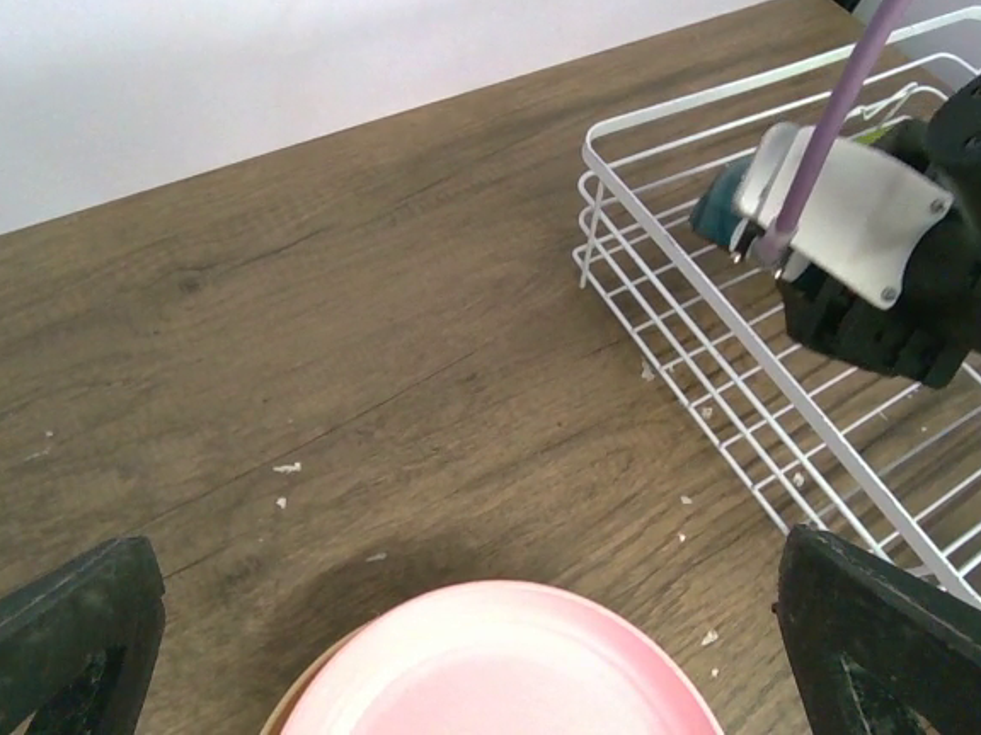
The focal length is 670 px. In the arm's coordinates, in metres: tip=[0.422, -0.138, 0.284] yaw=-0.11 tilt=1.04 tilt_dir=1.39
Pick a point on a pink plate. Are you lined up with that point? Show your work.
Pink plate: at (479, 657)
Going straight down, the gripper lands at: (406, 717)
Offset right in the picture: about 0.033 m
Offset up in the picture: about 0.024 m
Picture right, in the arm's axes = (cos(yaw), sin(yaw)) = (cos(-0.11), sin(-0.11)) = (0.994, -0.110)
Picture up, in the arm's axes = (-sin(yaw), cos(yaw)) = (0.110, 0.994)
Move = offset right * picture right + offset up * picture up = 0.033 * (0.994, -0.110) + 0.024 * (0.110, 0.994) = (0.035, 0.020) m
New position = tip + move = (0.422, -0.138) + (0.035, 0.020) = (0.457, -0.118) m
Distance to move = sqrt(0.035^2 + 0.020^2) = 0.040 m
Lined up (within 0.02 m)? 0.040 >= 0.02, so no
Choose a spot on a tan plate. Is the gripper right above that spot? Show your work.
Tan plate: at (300, 684)
Going straight down, the gripper lands at: (406, 717)
Offset right in the picture: about -0.047 m
Offset up in the picture: about 0.012 m
Picture right, in the arm's axes = (cos(yaw), sin(yaw)) = (cos(-0.11), sin(-0.11)) = (0.994, -0.110)
Picture up, in the arm's axes = (-sin(yaw), cos(yaw)) = (0.110, 0.994)
Move = offset right * picture right + offset up * picture up = -0.047 * (0.994, -0.110) + 0.012 * (0.110, 0.994) = (-0.045, 0.017) m
New position = tip + move = (0.422, -0.138) + (-0.045, 0.017) = (0.377, -0.121) m
Distance to move = sqrt((-0.045)^2 + 0.017^2) = 0.048 m
Lined up (within 0.02 m)? 0.048 >= 0.02, so no
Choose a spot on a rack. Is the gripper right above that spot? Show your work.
Rack: at (906, 484)
Going straight down, the gripper lands at: (406, 717)
Offset right in the picture: about 0.309 m
Offset up in the picture: about 0.129 m
Picture right, in the arm's axes = (cos(yaw), sin(yaw)) = (cos(-0.11), sin(-0.11)) = (0.994, -0.110)
Picture up, in the arm's axes = (-sin(yaw), cos(yaw)) = (0.110, 0.994)
Move = offset right * picture right + offset up * picture up = 0.309 * (0.994, -0.110) + 0.129 * (0.110, 0.994) = (0.321, 0.094) m
New position = tip + move = (0.422, -0.138) + (0.321, 0.094) = (0.743, -0.044) m
Distance to move = sqrt(0.321^2 + 0.094^2) = 0.334 m
Lined up (within 0.02 m)? 0.334 >= 0.02, so no
